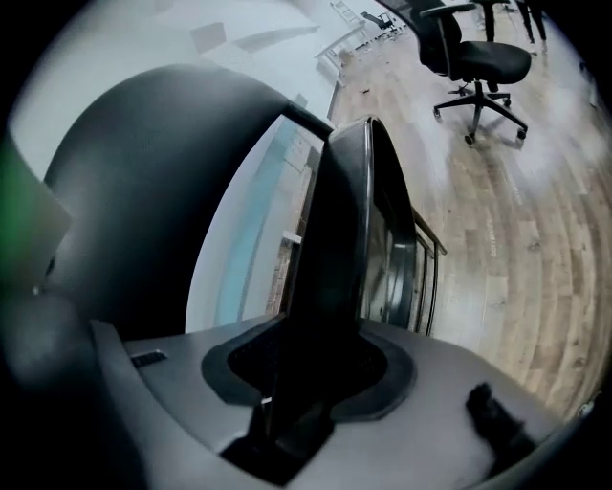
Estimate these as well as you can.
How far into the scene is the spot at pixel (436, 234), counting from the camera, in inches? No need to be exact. 23 inches
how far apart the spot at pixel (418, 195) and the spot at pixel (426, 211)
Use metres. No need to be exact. 0.11 metres
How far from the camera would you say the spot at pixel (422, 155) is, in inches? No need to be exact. 28 inches
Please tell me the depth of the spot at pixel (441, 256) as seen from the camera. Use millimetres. 564 millimetres
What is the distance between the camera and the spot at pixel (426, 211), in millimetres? 646 millimetres
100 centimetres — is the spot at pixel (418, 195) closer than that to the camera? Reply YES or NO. YES
